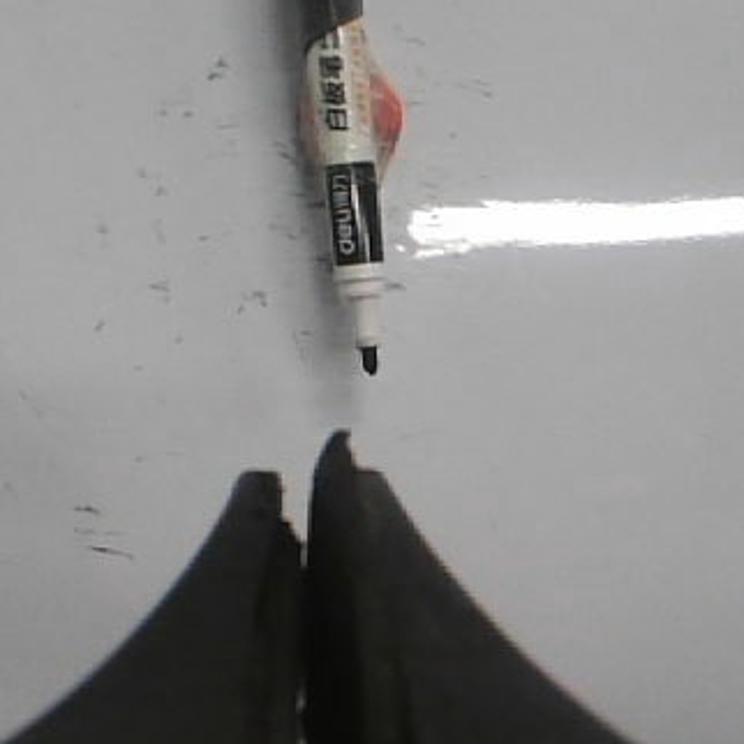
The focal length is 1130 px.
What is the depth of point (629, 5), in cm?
33.3
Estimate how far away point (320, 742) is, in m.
0.103
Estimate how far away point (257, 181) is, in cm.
33.5
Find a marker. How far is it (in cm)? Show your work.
Location: (352, 107)
Edge pixels: (304, 124), (399, 115)
Apparent span = √((399 − 304)² + (124 − 115)²) = 95 px
Actual span ≈ 2.8 cm
Depth = focal length × actual span / apparent span = 1130 × 2.8 / 95 = 33.3 cm
